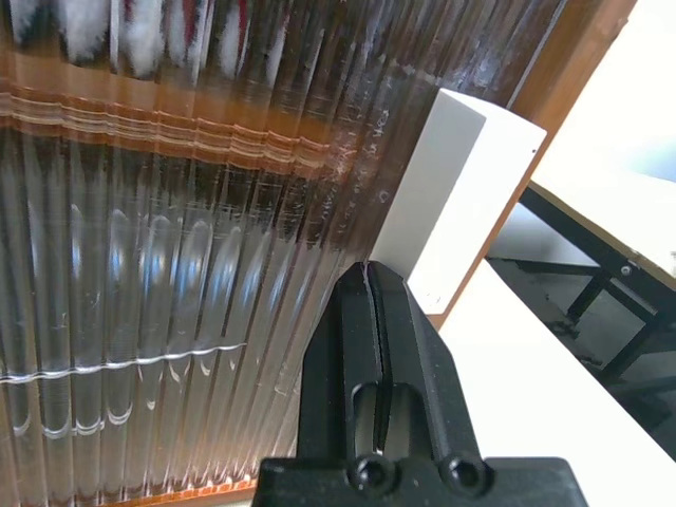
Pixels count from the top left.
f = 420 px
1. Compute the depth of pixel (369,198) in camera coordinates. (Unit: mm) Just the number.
123
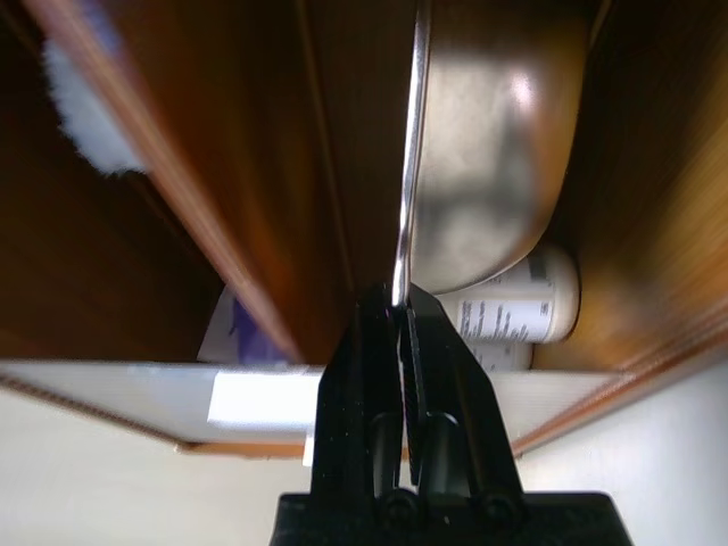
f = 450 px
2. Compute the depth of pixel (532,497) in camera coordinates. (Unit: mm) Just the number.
62
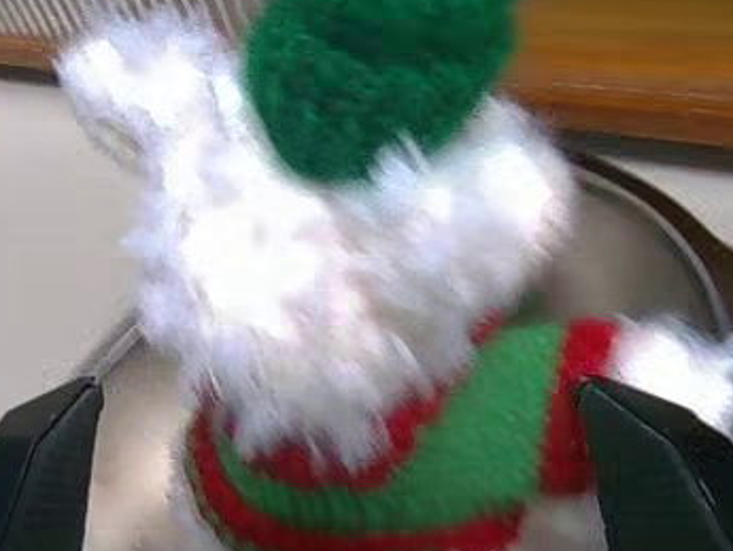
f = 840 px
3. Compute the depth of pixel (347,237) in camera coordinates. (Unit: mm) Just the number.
120
